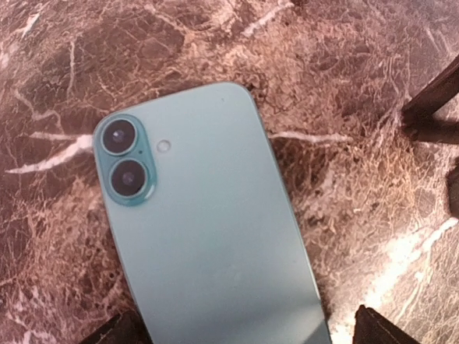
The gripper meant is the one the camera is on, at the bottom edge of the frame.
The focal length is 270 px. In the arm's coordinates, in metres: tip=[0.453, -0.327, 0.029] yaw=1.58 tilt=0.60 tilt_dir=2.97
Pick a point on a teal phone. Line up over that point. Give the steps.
Teal phone: at (210, 248)
Spot straight below the gripper: (245, 327)
Error right in the image ≈ -0.013 m
Error up in the image ≈ 0.032 m
Image right, in the arm's axes = (cos(yaw), sin(yaw)) = (cos(1.58), sin(1.58)) = (-0.009, 1.000)
Image up, in the arm's axes = (-sin(yaw), cos(yaw)) = (-1.000, -0.009)
Move = error right * image right + error up * image up = -0.013 * (-0.009, 1.000) + 0.032 * (-1.000, -0.009) = (-0.032, -0.013) m
Goal = tip + move = (0.453, -0.327) + (-0.032, -0.013) = (0.421, -0.340) m
Distance to move = sqrt((-0.032)^2 + (-0.013)^2) = 0.035 m
Lined up before moving (within 0.02 m)? 0.035 >= 0.02, so no
